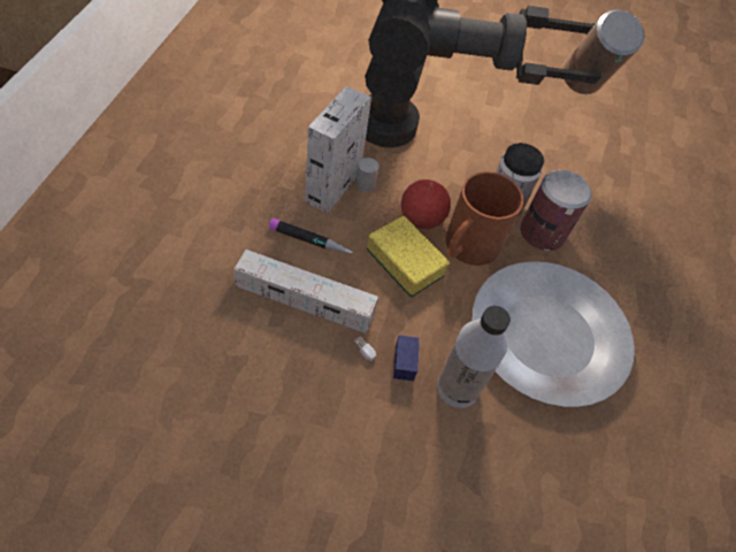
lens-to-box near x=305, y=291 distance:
32.6 inches
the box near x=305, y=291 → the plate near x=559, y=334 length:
14.3 inches
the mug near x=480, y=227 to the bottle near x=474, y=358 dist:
9.2 inches
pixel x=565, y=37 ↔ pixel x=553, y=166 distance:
15.3 inches
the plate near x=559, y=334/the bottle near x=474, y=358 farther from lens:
the plate
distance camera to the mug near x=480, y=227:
34.1 inches
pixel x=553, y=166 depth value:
42.4 inches
